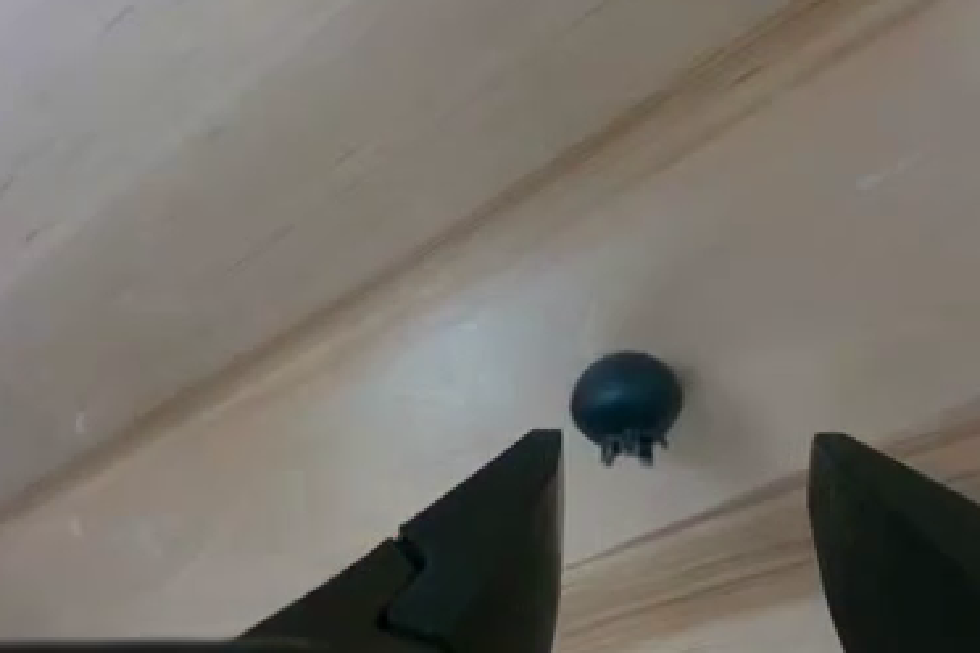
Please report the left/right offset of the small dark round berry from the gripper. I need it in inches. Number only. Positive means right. -0.3
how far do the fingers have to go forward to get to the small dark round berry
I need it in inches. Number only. 0.6
